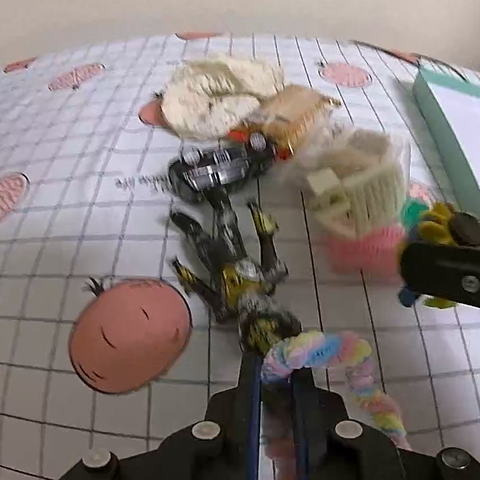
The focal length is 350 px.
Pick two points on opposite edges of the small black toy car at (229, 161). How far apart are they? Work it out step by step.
Actual size ≈ 6.9 cm
Endpoints: (170, 183), (275, 146)
Size in the image = √((275 − 170)² + (183 − 146)²) = 111 px
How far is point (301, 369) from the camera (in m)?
0.11
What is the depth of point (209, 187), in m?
0.20
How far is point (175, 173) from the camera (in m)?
0.20
